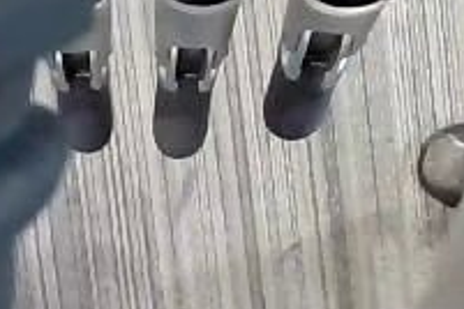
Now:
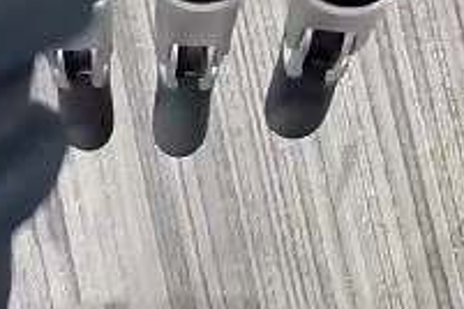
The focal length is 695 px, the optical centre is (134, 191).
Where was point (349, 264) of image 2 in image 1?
[180, 283]
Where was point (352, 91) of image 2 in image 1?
hidden
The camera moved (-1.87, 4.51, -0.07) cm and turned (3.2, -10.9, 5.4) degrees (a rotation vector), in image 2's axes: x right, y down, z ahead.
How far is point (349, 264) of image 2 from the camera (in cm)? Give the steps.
Same point in image 1: (180, 283)
Lens distortion: small
Corrected for the turn = (180, 283) rotated by (-3.2, 10.9, -5.4) degrees = (328, 315)
Parallax in y = 315 - 264 = 51 px
Pixels from centre = 315 - 191 = 124 px
Depth = (focal length * move down - pixels from centre * move ahead) / parallax = (695 * 4.51 - 124 * (-0.07)) / 51 = (3134.45 - (-8.68)) / 51 = 3143.13 / 51 = 61.6 cm
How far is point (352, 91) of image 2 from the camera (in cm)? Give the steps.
Same point in image 1: hidden, so can't triangulate
Estimated depth: about 60.5 cm
